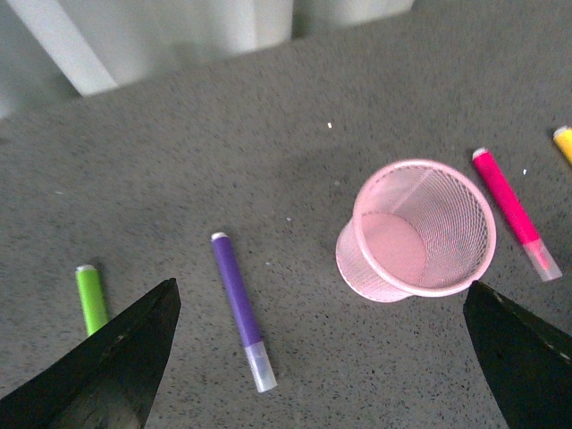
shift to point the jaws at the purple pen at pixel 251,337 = Left by 36 mm and down by 152 mm
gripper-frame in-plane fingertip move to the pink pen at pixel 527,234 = Right by 211 mm and down by 102 mm
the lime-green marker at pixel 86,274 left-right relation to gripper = Left
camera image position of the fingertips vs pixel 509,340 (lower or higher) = Higher
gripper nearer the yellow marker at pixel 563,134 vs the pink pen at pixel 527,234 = The pink pen
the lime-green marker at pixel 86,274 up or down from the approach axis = Down
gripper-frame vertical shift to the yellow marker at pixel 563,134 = Down by 37 mm
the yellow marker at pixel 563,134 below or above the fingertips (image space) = Above
